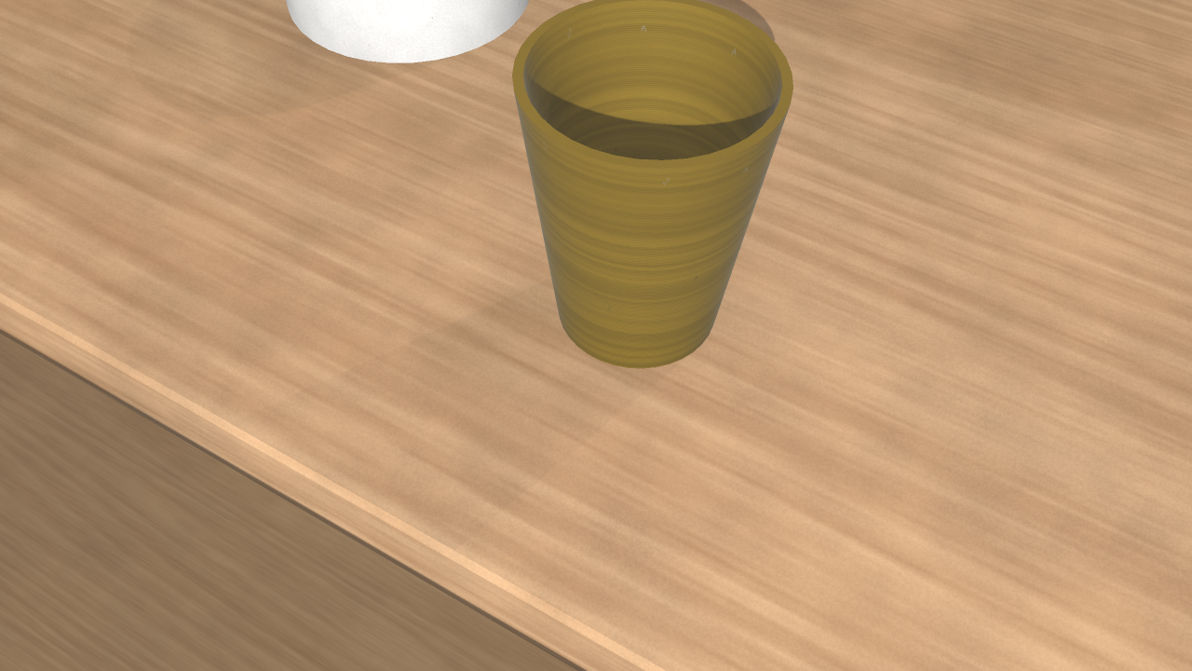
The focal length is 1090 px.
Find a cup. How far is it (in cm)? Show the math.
Location: (646, 216)
Edge pixels: (523, 136), (750, 215)
Size in pixels = sqrt((750 - 523)^2 + (215 - 136)^2) = 240 px
Real size ≈ 6.7 cm
Distance from the camera = focal length * real size / size in pixels = 1090 * 6.7 / 240 = 30.4 cm
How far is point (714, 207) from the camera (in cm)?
28.8
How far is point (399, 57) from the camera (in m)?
0.447
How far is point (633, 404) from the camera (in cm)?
34.0
